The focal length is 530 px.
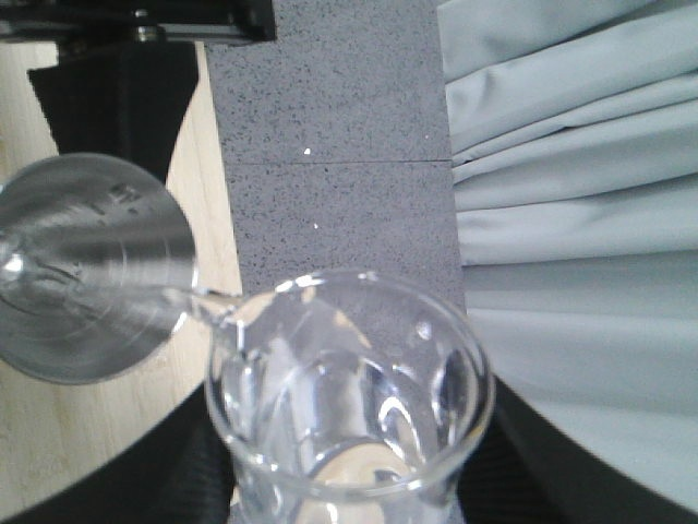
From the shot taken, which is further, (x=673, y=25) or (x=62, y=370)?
(x=673, y=25)

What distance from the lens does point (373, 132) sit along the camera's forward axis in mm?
481

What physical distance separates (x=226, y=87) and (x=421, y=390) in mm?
291

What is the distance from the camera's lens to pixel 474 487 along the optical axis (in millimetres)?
97

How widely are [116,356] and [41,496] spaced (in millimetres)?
181

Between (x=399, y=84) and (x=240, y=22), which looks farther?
(x=399, y=84)

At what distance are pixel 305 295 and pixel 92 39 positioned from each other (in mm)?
78

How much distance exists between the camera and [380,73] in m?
0.492

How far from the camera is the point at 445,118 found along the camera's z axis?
1.907ft

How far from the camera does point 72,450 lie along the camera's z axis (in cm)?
25.6

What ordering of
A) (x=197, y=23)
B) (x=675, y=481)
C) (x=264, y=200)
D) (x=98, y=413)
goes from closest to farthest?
(x=197, y=23)
(x=98, y=413)
(x=264, y=200)
(x=675, y=481)

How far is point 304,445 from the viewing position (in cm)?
12.8

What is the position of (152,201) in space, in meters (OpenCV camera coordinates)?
(-0.046, -0.011, 0.122)

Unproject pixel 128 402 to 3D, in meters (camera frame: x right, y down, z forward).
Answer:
(-0.116, 0.078, 0.279)

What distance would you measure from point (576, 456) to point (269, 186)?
1.077ft

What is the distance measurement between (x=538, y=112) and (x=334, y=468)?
0.467 metres

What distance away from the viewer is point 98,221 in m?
0.121

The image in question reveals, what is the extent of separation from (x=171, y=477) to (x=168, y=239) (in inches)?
2.60

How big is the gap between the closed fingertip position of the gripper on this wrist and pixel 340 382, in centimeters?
0.8

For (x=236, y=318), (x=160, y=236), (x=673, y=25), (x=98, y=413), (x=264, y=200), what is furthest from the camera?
(x=673, y=25)

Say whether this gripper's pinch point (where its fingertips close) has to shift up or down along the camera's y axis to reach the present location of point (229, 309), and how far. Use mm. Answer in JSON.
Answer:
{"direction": "up", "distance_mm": 20}

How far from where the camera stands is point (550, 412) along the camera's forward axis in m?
0.584

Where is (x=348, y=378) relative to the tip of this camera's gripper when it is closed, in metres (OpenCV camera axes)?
(-0.002, -0.002, 0.007)

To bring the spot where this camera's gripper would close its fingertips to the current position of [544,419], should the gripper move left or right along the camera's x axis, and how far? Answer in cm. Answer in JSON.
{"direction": "right", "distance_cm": 3.0}

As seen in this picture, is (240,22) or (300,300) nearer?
(300,300)

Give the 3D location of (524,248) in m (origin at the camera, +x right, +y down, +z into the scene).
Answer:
(0.176, -0.002, 0.550)

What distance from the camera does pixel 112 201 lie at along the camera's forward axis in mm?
120
